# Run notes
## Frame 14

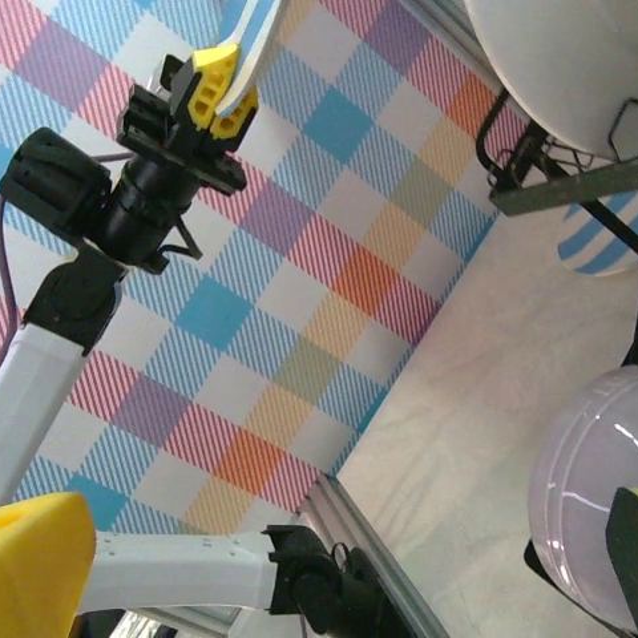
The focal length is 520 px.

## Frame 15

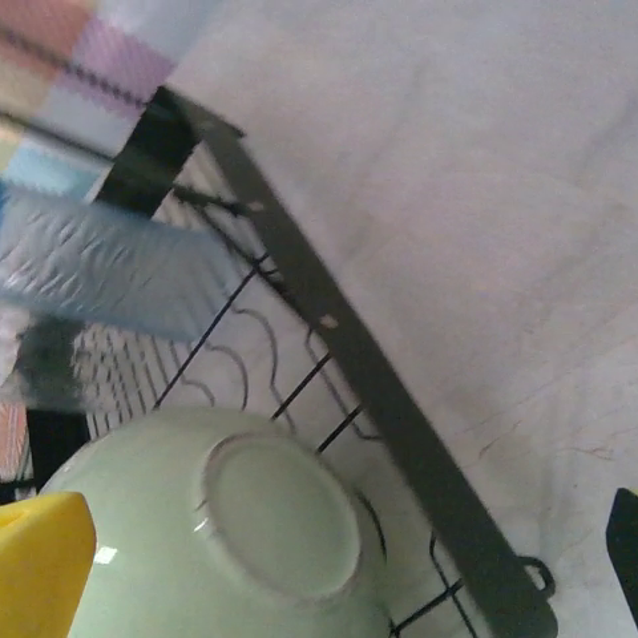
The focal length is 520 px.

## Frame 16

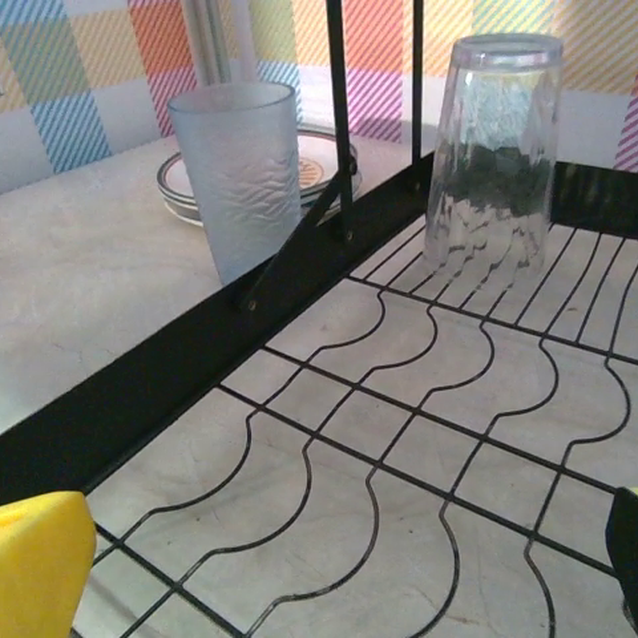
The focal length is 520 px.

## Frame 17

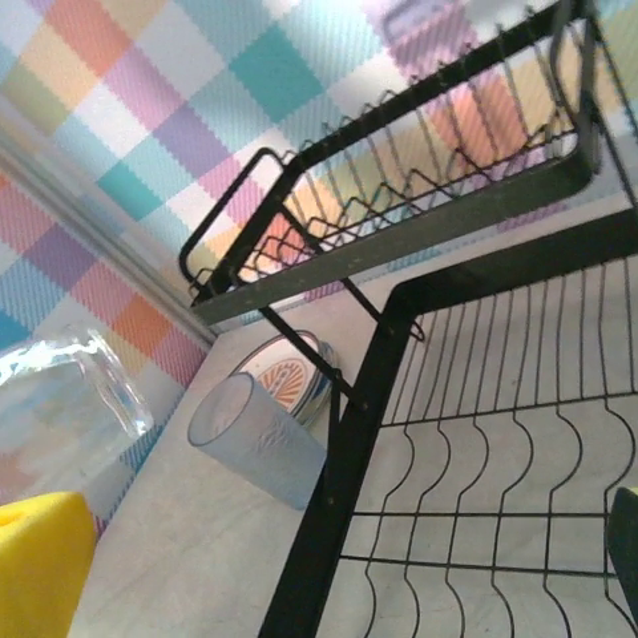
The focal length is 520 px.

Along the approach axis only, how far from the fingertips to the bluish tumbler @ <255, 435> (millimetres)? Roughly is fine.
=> 303 millimetres
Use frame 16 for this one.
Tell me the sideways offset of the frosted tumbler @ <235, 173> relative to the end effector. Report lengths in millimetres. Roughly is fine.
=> 70 millimetres left
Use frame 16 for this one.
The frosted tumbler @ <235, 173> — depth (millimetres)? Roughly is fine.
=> 329 millimetres
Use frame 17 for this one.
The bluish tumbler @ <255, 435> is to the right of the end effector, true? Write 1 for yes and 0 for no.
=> 0
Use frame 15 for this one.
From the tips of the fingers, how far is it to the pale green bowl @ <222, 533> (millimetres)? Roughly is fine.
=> 99 millimetres
